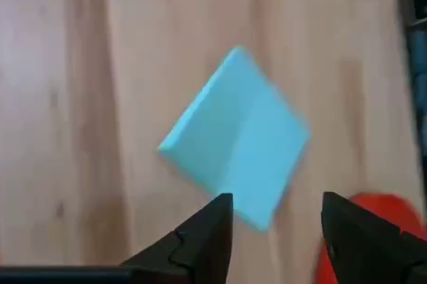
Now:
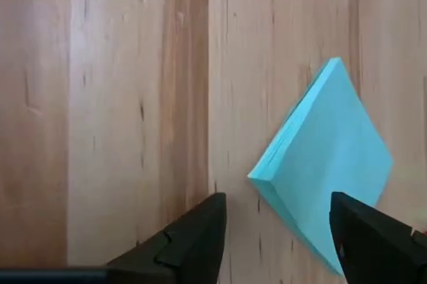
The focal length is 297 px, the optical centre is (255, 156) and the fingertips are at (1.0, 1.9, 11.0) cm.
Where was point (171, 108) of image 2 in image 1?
[80, 96]
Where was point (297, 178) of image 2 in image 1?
[204, 148]
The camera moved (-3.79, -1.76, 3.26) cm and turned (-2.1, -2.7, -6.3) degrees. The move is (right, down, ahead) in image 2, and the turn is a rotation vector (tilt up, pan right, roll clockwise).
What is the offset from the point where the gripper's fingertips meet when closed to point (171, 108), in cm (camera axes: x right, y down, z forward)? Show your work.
In image 1: (80, 96)
Lens distortion: small
With the camera's turn undone = (80, 96) rotated by (2.1, 2.7, 6.3) degrees = (105, 68)
Parallax in x = 105 - 171 = -66 px
Pixels from centre = 105 - 255 = -150 px
Depth = (focal length * move right - pixels from centre * move ahead) / parallax = (297 * (-3.79) - (-150) * 3.26) / (-66) = (-1125.63 - (-489)) / (-66) = -636.63 / (-66) = 9.6 cm
Right of the camera = (x - centre x) * depth / focal length = (171 - 255) * 9.6 / 297 = -2.7 cm
Down from the camera = (y - centre y) * depth / focal length = (108 - 156) * 9.6 / 297 = -1.6 cm
From the fingertips = (right, down, depth) - fingertips = (-2.7, -1.6, 9.6) - (1.0, 1.9, 11.0) = (-3.7, -3.5, -1.4) cm
Would the fingertips close on that exact spot? no
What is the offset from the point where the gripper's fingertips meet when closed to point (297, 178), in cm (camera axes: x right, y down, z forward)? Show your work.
In image 1: (204, 148)
Lens distortion: small
With the camera's turn undone = (204, 148) rotated by (2.1, 2.7, 6.3) degrees = (220, 132)
Parallax in x = 220 - 297 = -77 px
Pixels from centre = 220 - 255 = -35 px
Depth = (focal length * move right - pixels from centre * move ahead) / parallax = (297 * (-3.79) - (-35) * 3.26) / (-77) = (-1125.63 - (-114.1)) / (-77) = -1011.53 / (-77) = 13.1 cm
Right of the camera = (x - centre x) * depth / focal length = (297 - 255) * 13.1 / 297 = 1.9 cm
Down from the camera = (y - centre y) * depth / focal length = (178 - 156) * 13.1 / 297 = 1.0 cm
From the fingertips = (right, down, depth) - fingertips = (1.9, 1.0, 13.1) - (1.0, 1.9, 11.0) = (0.9, -0.9, 2.1) cm
Would the fingertips close on that exact spot? no
